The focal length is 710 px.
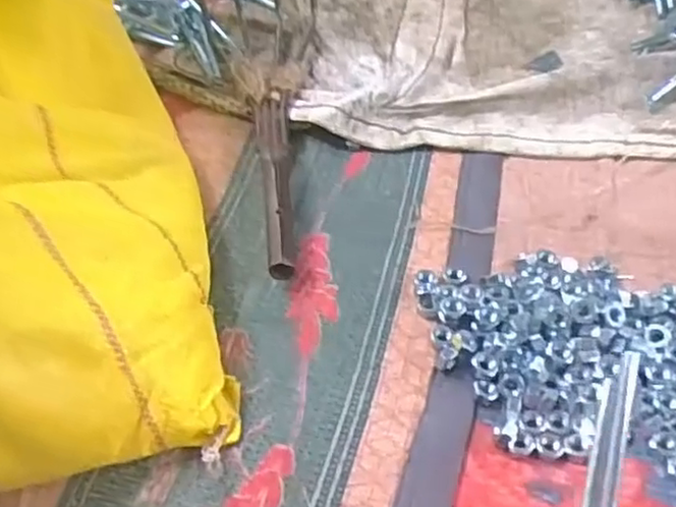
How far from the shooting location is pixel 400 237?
0.46 metres

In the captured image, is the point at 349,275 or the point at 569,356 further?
the point at 349,275

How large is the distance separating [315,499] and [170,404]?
87mm

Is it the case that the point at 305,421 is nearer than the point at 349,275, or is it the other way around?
the point at 305,421

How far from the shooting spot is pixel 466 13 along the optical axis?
1.951ft

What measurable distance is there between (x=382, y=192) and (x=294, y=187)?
0.203ft

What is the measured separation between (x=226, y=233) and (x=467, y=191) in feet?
0.55

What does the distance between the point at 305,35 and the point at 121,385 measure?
1.197 feet

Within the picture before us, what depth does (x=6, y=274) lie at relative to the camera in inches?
13.31

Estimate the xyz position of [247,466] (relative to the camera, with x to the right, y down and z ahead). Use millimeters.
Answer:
(-46, 108, 359)

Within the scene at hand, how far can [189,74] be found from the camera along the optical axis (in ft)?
1.90

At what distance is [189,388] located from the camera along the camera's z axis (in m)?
0.37

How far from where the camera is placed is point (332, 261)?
0.45 meters

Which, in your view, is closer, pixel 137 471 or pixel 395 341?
pixel 137 471

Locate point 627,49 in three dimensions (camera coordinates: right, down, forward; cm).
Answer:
(23.0, -16.2, 56.0)

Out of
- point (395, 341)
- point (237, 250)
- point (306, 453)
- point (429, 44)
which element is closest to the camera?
point (306, 453)

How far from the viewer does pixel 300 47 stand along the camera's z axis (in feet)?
1.94

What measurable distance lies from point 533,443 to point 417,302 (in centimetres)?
10.6

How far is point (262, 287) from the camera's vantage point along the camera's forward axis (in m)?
0.44

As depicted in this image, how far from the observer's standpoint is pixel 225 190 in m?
0.51

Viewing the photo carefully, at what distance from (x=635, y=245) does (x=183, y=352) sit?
28.0 centimetres

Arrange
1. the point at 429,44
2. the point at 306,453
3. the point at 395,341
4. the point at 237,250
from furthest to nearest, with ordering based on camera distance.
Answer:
the point at 429,44 > the point at 237,250 > the point at 395,341 > the point at 306,453

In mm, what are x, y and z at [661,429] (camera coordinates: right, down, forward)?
(164, 89, 358)
